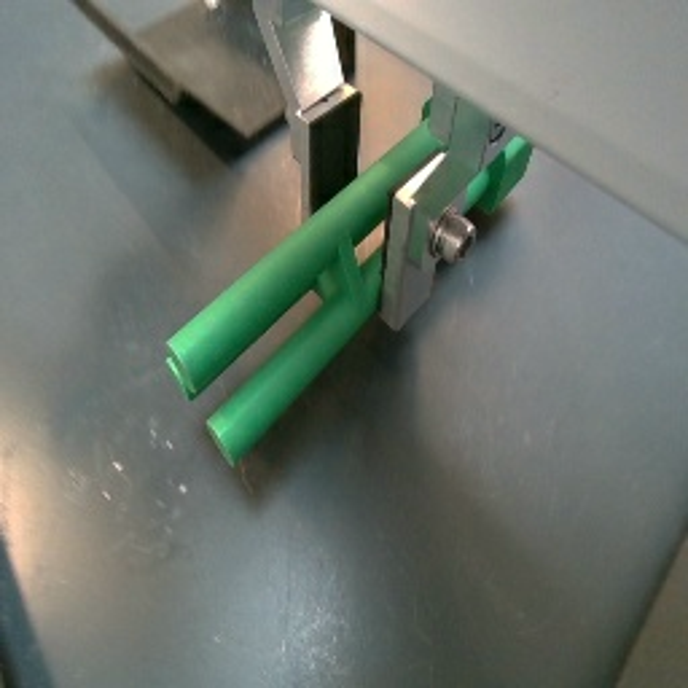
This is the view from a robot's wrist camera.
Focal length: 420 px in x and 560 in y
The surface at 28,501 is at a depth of 5.3 inches.
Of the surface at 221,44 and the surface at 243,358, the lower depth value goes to the surface at 243,358.
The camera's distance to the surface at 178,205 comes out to 7.7 inches.
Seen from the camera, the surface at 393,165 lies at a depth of 5.1 inches.
